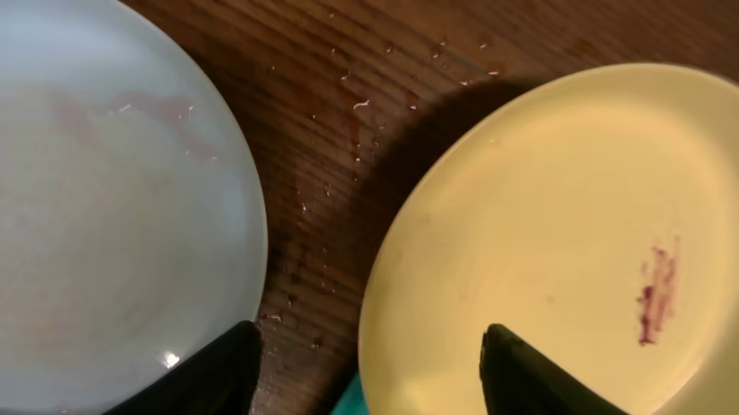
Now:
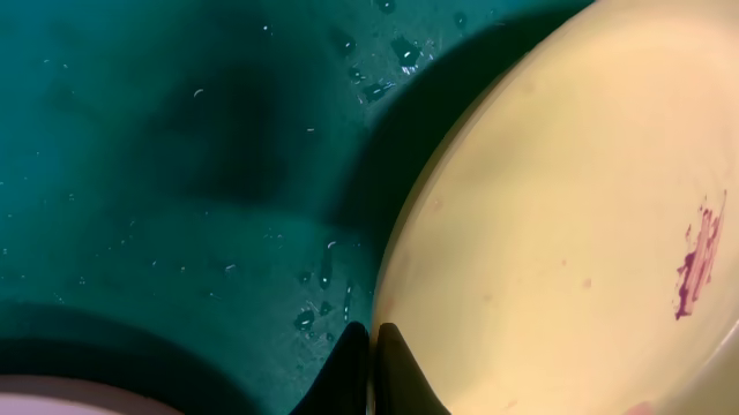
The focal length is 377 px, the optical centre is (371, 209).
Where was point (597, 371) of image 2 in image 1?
out of view
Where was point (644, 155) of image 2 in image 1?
out of view
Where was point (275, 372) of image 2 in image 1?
out of view
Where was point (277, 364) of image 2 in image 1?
out of view
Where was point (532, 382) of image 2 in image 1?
out of view
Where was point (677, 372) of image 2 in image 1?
out of view
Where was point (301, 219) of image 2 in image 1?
out of view
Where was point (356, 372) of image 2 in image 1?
on the gripper
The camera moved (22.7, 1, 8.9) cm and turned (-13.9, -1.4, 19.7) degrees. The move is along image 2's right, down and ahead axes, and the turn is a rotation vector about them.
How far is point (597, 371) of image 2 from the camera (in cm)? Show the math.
Same point in image 1: out of view, so can't triangulate
Estimated depth ≈ 14.4 cm
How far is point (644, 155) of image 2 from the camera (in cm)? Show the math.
Same point in image 1: out of view, so can't triangulate
Estimated depth ≈ 12.3 cm
